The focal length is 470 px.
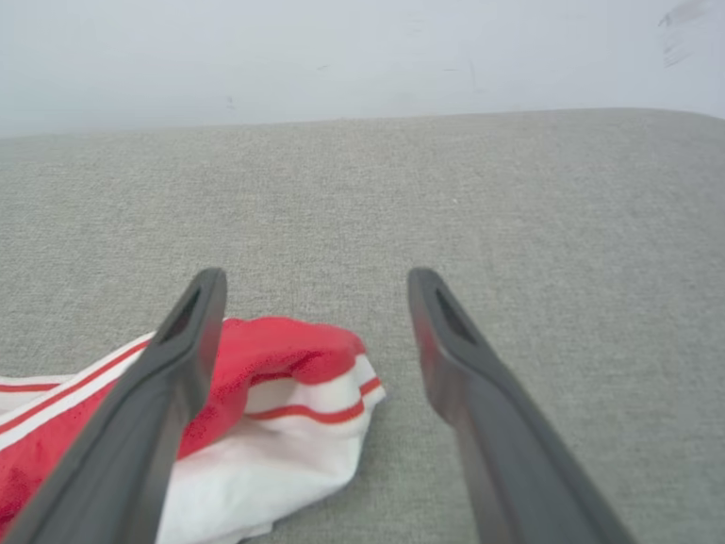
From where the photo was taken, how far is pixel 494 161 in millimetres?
318

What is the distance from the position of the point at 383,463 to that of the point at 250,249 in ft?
0.435

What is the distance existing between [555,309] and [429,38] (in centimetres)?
35.8

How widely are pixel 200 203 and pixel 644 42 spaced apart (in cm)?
48.5

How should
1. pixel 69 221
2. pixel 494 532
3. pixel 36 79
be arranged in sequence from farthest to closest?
pixel 36 79 > pixel 69 221 > pixel 494 532

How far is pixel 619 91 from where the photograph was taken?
0.526m

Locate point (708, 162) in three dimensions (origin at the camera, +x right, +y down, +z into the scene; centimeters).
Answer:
(23.2, -7.4, 32.5)

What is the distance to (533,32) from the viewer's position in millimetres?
476

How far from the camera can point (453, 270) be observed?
0.799 ft

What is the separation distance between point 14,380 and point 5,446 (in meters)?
0.055

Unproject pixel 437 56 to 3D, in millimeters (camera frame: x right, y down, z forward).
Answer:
(79, -229, 489)

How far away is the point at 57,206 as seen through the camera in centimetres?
28.1

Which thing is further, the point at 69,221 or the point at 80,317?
the point at 69,221

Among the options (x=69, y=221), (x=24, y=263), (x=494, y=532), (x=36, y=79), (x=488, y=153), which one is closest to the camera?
(x=494, y=532)

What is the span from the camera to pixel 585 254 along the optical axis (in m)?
0.255

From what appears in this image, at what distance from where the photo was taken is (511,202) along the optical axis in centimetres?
28.4

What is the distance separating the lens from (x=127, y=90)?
497 millimetres

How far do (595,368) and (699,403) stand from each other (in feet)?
0.132

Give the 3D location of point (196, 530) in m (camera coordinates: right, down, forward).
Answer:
(-0.053, 0.083, 0.144)

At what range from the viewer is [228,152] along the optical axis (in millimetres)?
335

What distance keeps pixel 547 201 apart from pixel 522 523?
0.822 feet

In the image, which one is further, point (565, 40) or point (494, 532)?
point (565, 40)

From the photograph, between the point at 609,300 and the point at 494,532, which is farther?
the point at 609,300
